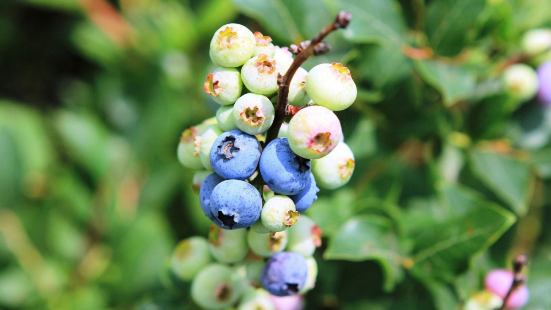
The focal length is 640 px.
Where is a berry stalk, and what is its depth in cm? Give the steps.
Location: (297, 64)
Edges: (265, 144), (341, 11)
Size in pixels = √((341 - 265)² + (144 - 11)²) = 153 px
Physical size ≈ 3.5 cm
Distance = focal length · physical size / size in pixels = 640 · 3.5 / 153 = 14.6 cm
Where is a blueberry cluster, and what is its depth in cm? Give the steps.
Location: (262, 171)
Edges: (242, 308), (279, 48)
Size in pixels = √((279 - 242)² + (308 - 48)²) = 263 px
Physical size ≈ 6.6 cm
Distance = focal length · physical size / size in pixels = 640 · 6.6 / 263 = 16.1 cm
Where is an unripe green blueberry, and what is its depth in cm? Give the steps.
Location: (314, 132)
Edges: (291, 148), (336, 116)
Size in pixels = √((336 - 291)² + (148 - 116)²) = 55 px
Physical size ≈ 1.3 cm
Distance = focal length · physical size / size in pixels = 640 · 1.3 / 55 = 15.1 cm
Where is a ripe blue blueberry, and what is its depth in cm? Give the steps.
Location: (284, 168)
Edges: (268, 143), (300, 192)
Size in pixels = √((300 - 268)² + (192 - 143)²) = 59 px
Physical size ≈ 1.4 cm
Distance = focal length · physical size / size in pixels = 640 · 1.4 / 59 = 15.2 cm
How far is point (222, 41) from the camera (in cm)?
15.7
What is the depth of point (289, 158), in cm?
15.2
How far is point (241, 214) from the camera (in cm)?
15.0
